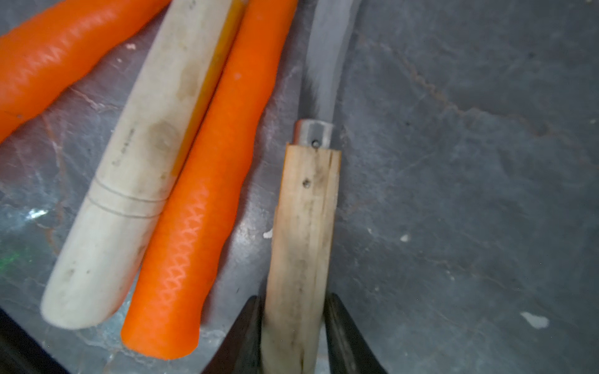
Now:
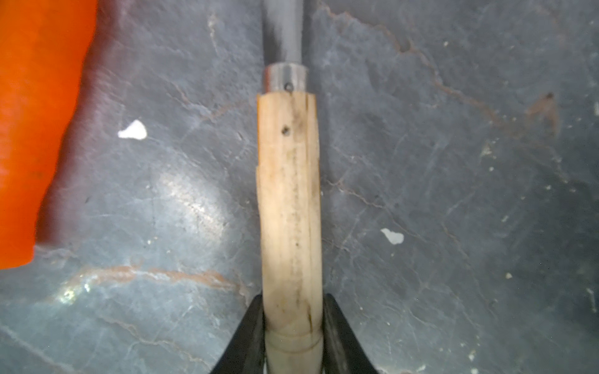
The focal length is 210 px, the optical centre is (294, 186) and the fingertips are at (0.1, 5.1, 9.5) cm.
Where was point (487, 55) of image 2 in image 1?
out of view
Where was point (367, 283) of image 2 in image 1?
[506, 368]
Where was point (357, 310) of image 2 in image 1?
out of view
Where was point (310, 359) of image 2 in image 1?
out of view
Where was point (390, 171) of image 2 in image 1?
[529, 254]
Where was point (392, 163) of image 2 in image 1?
[531, 246]
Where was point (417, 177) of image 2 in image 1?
[563, 258]
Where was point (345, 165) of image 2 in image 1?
[477, 250]
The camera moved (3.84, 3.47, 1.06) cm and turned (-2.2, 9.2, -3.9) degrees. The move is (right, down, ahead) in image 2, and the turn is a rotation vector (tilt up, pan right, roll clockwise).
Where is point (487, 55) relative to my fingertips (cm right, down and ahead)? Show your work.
In image 1: out of view, so can't triangulate
Depth by eye ≈ 8.6 cm
Right of the camera ≈ 8.0 cm
Down from the camera ≈ -5.0 cm
Offset = (right, down, depth) − fingertips = (8.0, -5.0, 8.6) − (0.1, 5.1, 9.5) = (7.9, -10.1, -0.9) cm
Would the fingertips close on that exact spot? no
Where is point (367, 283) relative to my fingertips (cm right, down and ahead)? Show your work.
In image 1: (506, 368)
Lens distortion: small
With the camera's turn undone = (506, 368) rotated by (2.2, -9.2, 3.9) degrees = (432, 344)
Disparity in x = 432 − 367 = 65 px
Pixels from centre = 432 − 294 = 138 px
Depth = (focal length × move right − pixels from centre × move ahead) ÷ disparity = (210 × 3.84 − 138 × 1.06) ÷ 65 = (806.4 − 146.28) ÷ 65 = 660.12 ÷ 65 = 10.2 cm
Right of the camera ≈ 3.6 cm
Down from the camera ≈ 4.4 cm
Offset = (right, down, depth) − fingertips = (3.6, 4.4, 10.2) − (0.1, 5.1, 9.5) = (3.5, -0.7, 0.7) cm
Would the fingertips close on that exact spot? maybe
